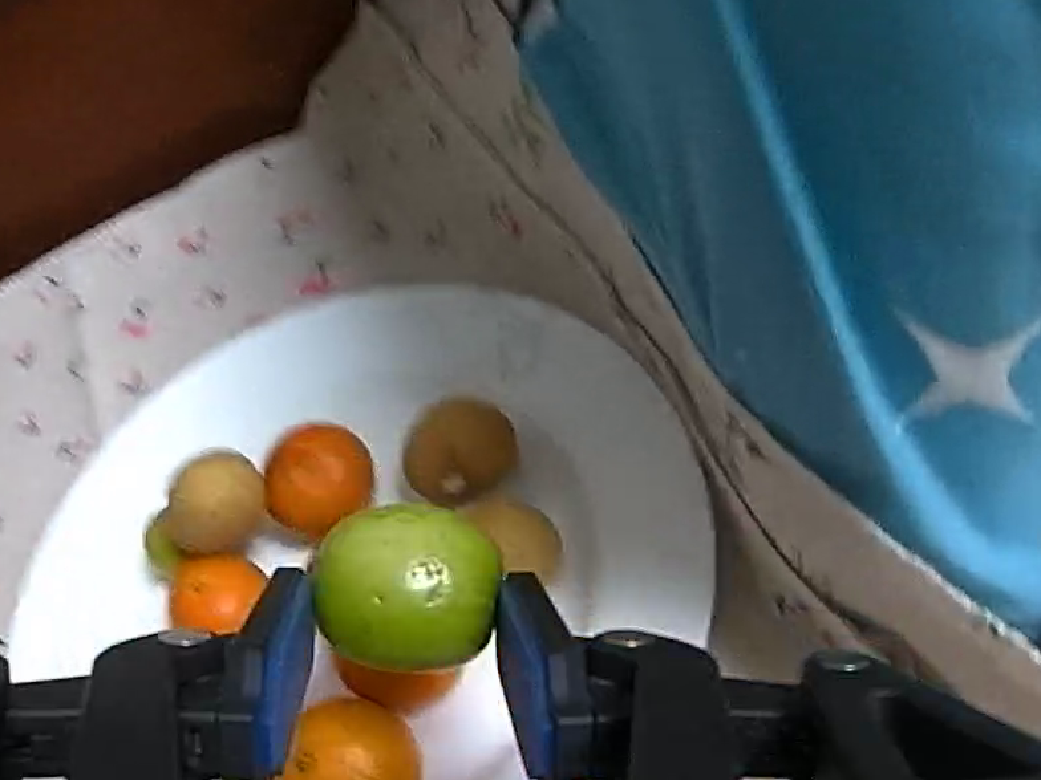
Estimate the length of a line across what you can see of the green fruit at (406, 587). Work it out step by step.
Actual size ≈ 2.5 cm
Endpoints: (406, 504), (406, 670)
Size in the image = 670 − 504 = 166 px
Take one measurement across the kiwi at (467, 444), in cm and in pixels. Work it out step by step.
Actual size ≈ 3.1 cm
Endpoints: (404, 476), (511, 423)
Size in the image = √((511 − 404)² + (476 − 423)²) = 119 px
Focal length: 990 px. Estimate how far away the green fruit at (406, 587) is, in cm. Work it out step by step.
Distance from the camera = focal length × actual size / size in the image = 990 × 2.5 / 166 = 14.9 cm
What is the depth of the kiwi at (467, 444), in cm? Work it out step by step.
Distance from the camera = focal length × actual size / size in the image = 990 × 3.1 / 119 = 25.8 cm
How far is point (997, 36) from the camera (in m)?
0.087
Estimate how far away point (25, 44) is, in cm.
36.9
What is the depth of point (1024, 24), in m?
0.085
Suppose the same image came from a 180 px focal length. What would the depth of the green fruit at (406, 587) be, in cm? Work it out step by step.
Distance from the camera = focal length × actual size / size in the image = 180 × 2.5 / 166 = 2.7 cm
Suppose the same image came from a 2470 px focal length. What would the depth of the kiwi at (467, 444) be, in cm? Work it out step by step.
Distance from the camera = focal length × actual size / size in the image = 2470 × 3.1 / 119 = 64.3 cm
